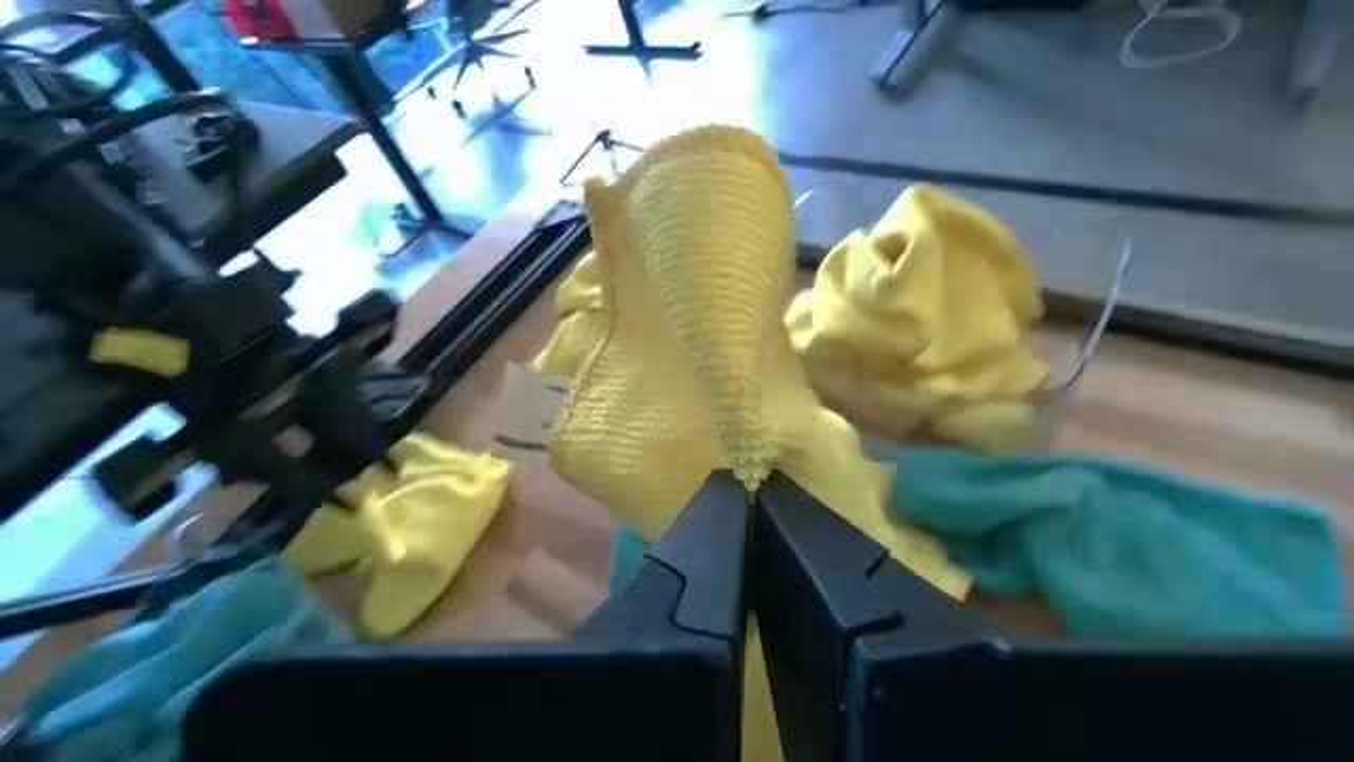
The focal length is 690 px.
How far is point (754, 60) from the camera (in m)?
2.929
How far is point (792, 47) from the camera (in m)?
2.919
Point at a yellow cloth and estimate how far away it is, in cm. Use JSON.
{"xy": [915, 316], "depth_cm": 44.0}
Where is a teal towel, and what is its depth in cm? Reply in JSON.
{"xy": [1158, 557], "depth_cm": 39.1}
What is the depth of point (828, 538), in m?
0.080
